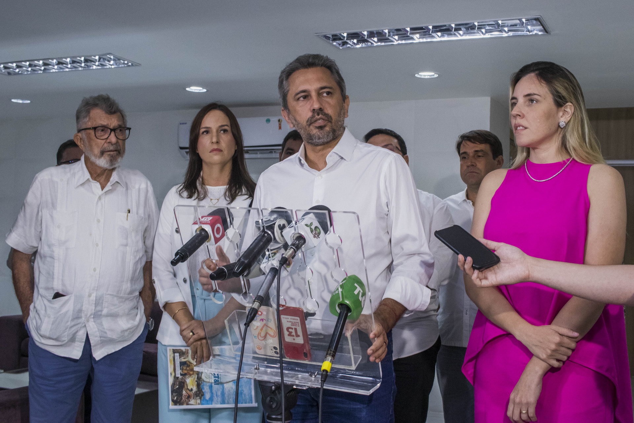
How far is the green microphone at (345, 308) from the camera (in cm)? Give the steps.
Edges: (365, 289), (320, 379)
Real span across the view ≈ 20.5 cm
Span in pixels = √((365 − 320)² + (379 − 289)²) = 101 px
Focal length ≈ 540 px
Distance = focal length × real span / span in pixels = 540 × 20.5 / 101 = 109.6 cm
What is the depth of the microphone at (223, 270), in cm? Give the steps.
Edges: (209, 275), (235, 266)
Real span across the view ≈ 5.2 cm
Span in pixels = √((235 − 209)² + (275 − 266)²) = 28 px
Distance = focal length × real span / span in pixels = 540 × 5.2 / 28 = 100.3 cm
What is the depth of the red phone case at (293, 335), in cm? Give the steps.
Edges: (291, 306), (298, 360)
Real span across the view ≈ 11.3 cm
Span in pixels = √((298 − 291)² + (360 − 306)²) = 54 px
Distance = focal length × real span / span in pixels = 540 × 11.3 / 54 = 113.0 cm
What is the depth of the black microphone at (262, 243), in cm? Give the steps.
Edges: (283, 211), (246, 276)
Real span across the view ≈ 15.2 cm
Span in pixels = √((283 − 246)² + (276 − 211)²) = 75 px
Distance = focal length × real span / span in pixels = 540 × 15.2 / 75 = 109.4 cm
